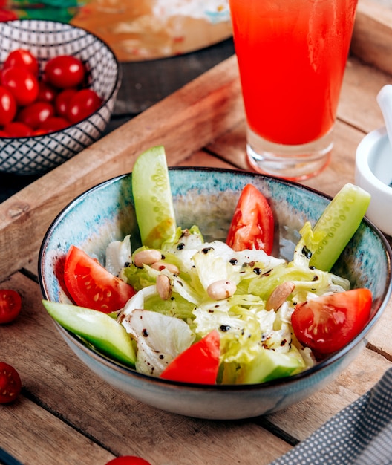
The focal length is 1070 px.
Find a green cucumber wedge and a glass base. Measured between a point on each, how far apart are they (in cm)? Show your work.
Green cucumber wedge: pixel (153, 197), depth ≈ 59.0 cm
Glass base: pixel (289, 157), depth ≈ 68.2 cm
Offset in the image plane ≈ 8.8 cm
Depth offset = 68.2 − 59.0 = 9.2 cm
Total distance = √(offset in the image plane² + depth offset²) = √(8.8² + 9.2²) = 12.7 cm
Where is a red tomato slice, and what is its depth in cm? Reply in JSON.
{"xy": [332, 319], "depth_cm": 51.0}
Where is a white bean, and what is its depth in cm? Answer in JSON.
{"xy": [279, 295], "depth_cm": 53.0}
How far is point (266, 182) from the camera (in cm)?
60.0
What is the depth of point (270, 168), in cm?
68.9
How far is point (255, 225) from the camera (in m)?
0.590
